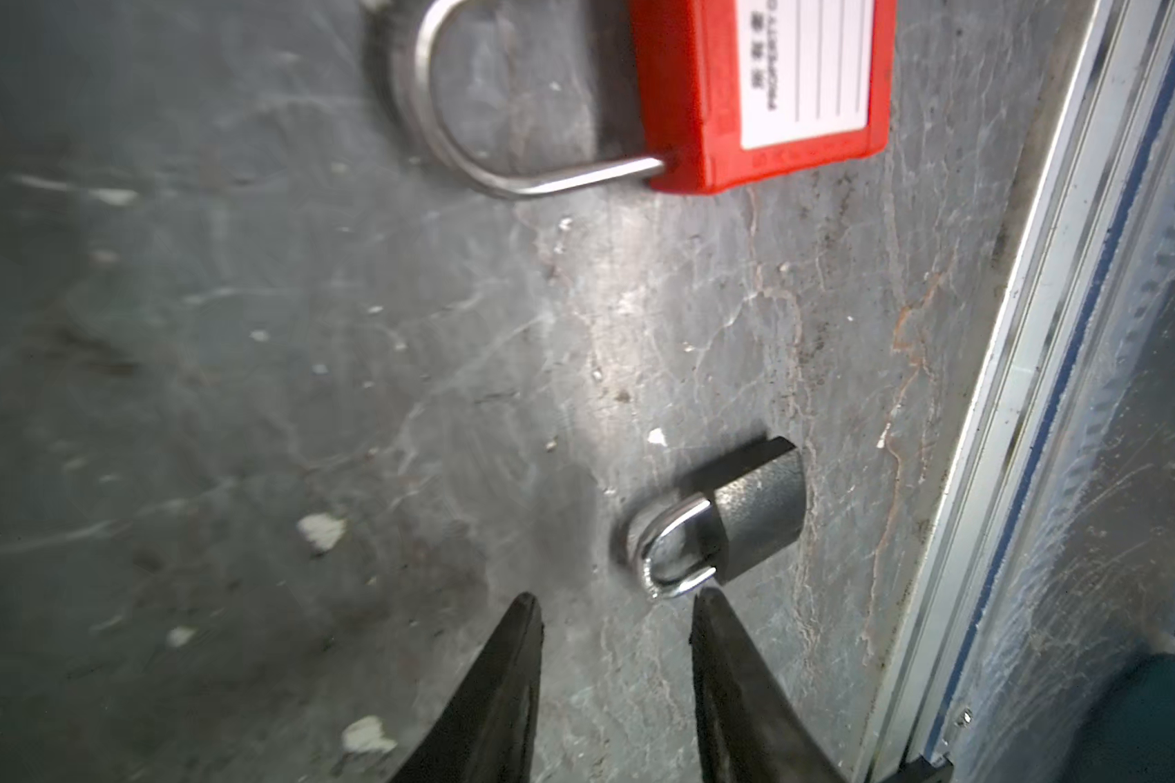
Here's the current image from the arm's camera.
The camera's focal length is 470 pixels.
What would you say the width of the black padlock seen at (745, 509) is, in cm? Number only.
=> 2.8
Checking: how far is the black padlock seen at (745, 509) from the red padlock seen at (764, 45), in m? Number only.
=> 0.093
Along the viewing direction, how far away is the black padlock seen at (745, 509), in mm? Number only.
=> 117
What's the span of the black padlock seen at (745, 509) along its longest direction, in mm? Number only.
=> 50
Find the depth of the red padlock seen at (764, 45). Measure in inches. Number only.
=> 3.0
